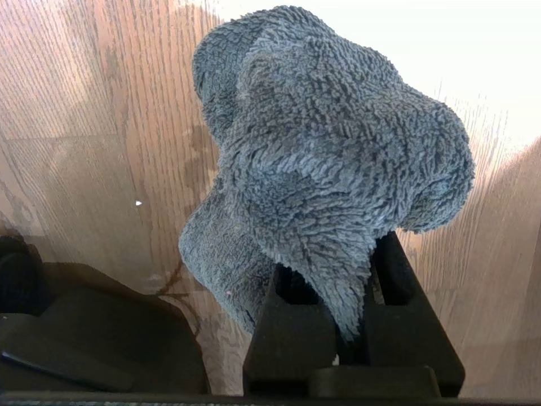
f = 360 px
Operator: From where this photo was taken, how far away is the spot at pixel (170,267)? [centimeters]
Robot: Roughly 54.6 centimeters.
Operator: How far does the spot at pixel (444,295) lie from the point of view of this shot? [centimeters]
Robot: 62.3 centimeters from the camera.
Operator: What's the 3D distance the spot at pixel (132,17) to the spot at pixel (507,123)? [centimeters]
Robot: 48.8 centimeters
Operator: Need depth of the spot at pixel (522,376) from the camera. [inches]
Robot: The depth is 29.4 inches.
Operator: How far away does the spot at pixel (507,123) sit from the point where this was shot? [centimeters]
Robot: It's roughly 47.7 centimeters from the lens.
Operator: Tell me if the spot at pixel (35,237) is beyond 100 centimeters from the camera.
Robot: No
